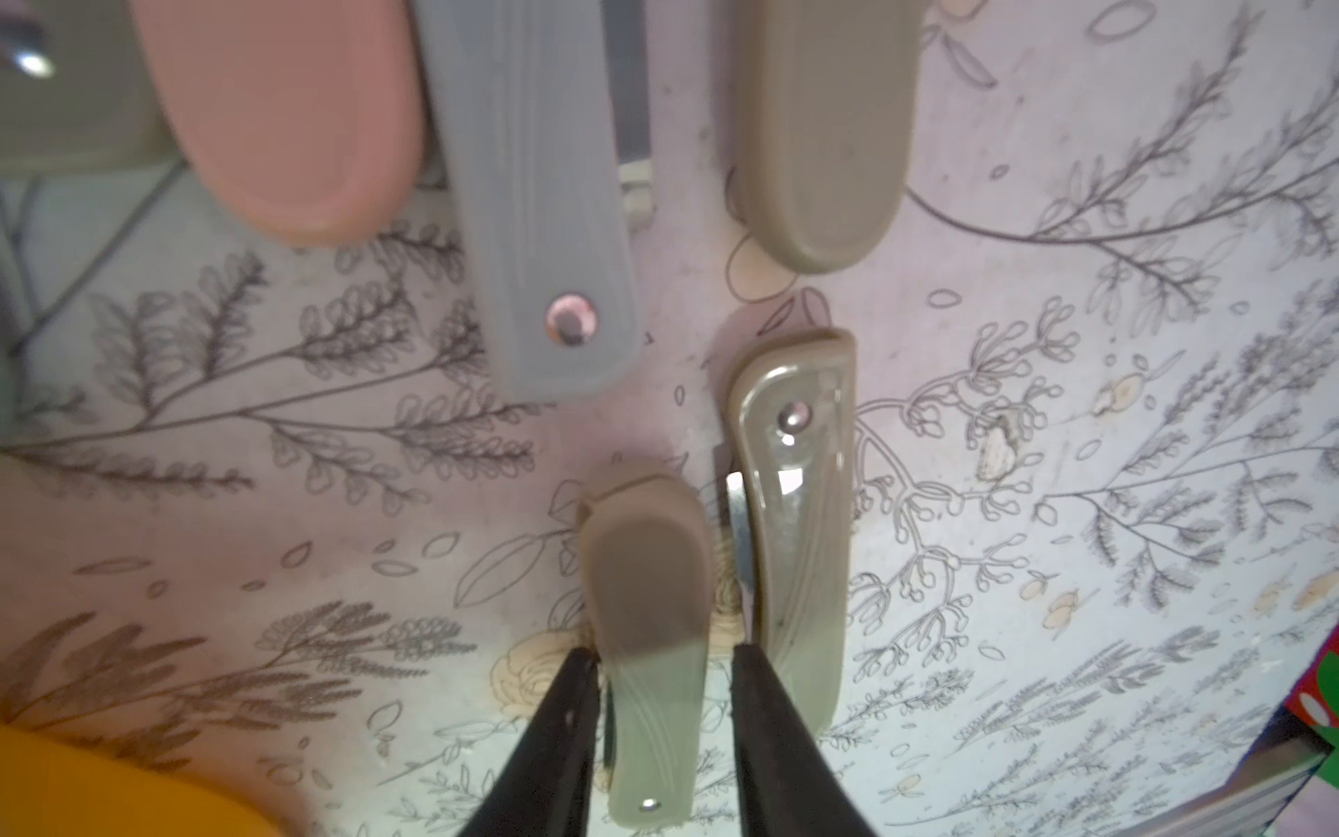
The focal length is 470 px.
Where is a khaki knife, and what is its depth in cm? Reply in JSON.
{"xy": [645, 564], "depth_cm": 7.8}
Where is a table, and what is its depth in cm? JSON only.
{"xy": [1086, 579], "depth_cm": 12.9}
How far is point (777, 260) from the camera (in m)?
0.065
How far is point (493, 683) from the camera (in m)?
0.094
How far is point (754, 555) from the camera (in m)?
0.087
